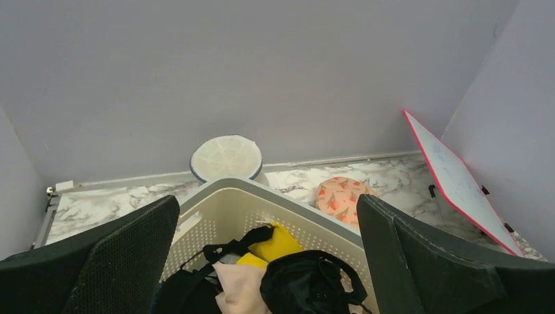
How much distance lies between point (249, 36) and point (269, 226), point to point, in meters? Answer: Approximately 0.398 m.
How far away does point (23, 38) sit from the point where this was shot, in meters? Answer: Point (23, 38) sits about 0.529 m away.
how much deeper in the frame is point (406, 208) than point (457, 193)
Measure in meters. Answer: 0.155 m, approximately.
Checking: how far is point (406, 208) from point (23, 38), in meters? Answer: 0.905 m
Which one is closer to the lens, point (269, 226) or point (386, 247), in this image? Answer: Point (386, 247), by the look of it.
